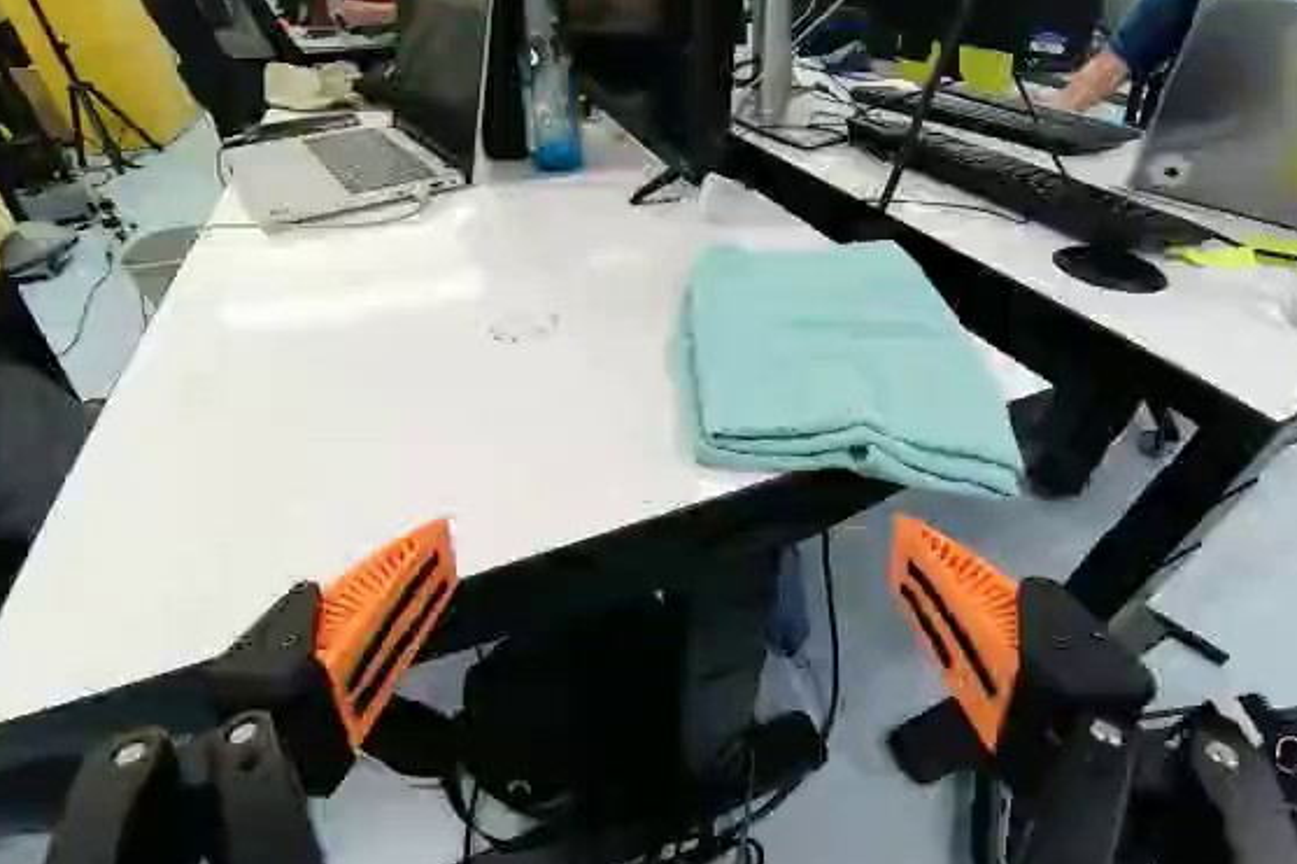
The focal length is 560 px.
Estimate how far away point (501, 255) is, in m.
0.53
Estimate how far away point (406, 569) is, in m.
0.15
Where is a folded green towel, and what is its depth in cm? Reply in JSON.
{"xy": [844, 355], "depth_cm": 38.2}
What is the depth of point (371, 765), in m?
0.89
